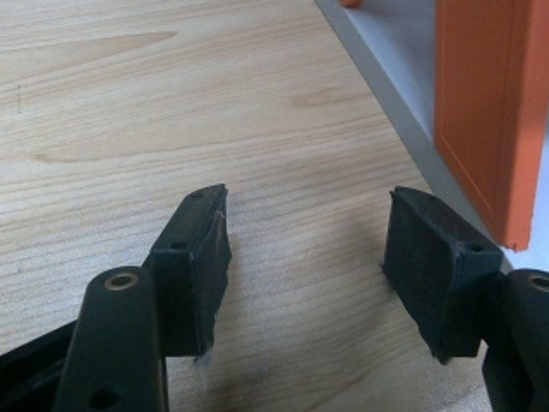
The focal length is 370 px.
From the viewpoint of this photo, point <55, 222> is 11.3 centimetres away.
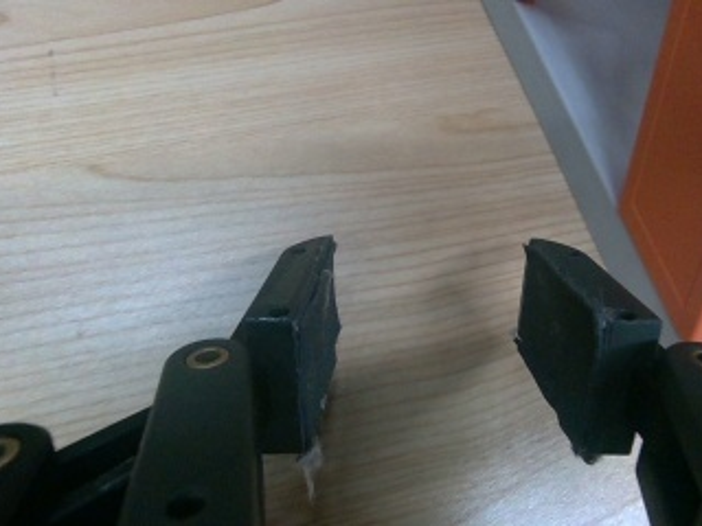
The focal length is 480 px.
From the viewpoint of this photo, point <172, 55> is 13.2 centimetres away.
